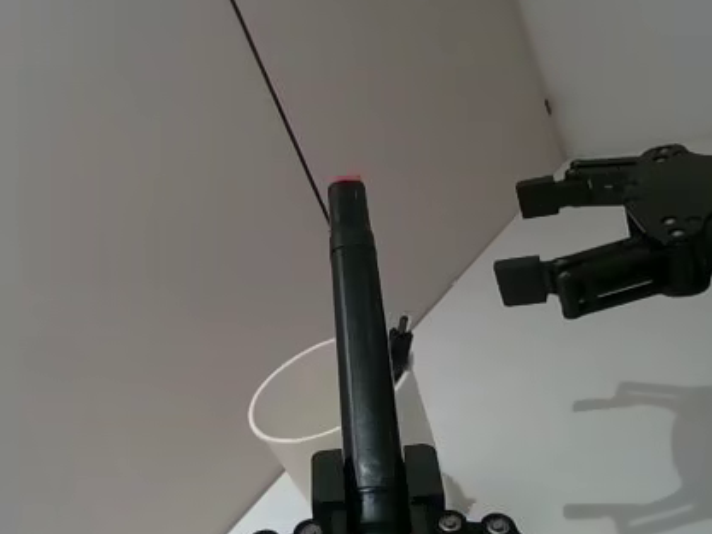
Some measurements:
1. Does the gap between the lens and the spot at pixel (562, 278) exceed 40 cm? Write 1 for yes and 0 for no.
0
2. Is the camera more than 30 cm away from the spot at pixel (448, 417)? Write 1 for yes and 0 for no.
1
3. How much distance separates the camera from the spot at pixel (632, 362)? Reply in plain English.
Estimated at 44.8 cm.
4. Check whether the distance from the camera to the spot at pixel (566, 454) exceeds 70 cm. Write 1 for yes and 0 for no.
0
